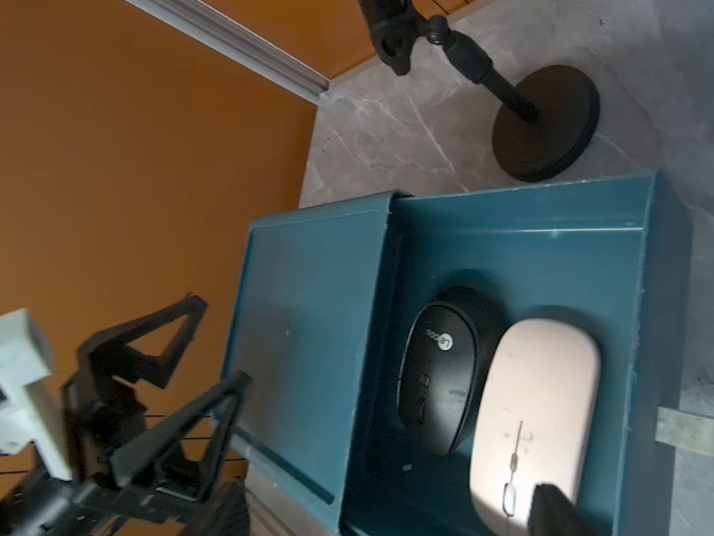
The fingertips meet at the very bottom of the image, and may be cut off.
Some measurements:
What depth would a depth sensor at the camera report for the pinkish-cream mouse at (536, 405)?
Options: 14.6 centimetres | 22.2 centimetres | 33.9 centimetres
22.2 centimetres
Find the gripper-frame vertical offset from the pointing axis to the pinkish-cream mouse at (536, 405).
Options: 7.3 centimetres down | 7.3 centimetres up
7.3 centimetres down
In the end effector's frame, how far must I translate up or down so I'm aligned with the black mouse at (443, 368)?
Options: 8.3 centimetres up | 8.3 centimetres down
8.3 centimetres down
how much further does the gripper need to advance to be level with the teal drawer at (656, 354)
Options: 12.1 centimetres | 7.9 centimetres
7.9 centimetres
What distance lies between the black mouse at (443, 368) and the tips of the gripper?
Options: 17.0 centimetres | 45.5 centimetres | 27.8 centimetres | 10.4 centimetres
17.0 centimetres
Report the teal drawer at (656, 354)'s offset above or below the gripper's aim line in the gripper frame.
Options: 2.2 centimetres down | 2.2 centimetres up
2.2 centimetres down
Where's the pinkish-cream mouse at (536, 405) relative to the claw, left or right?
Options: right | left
right
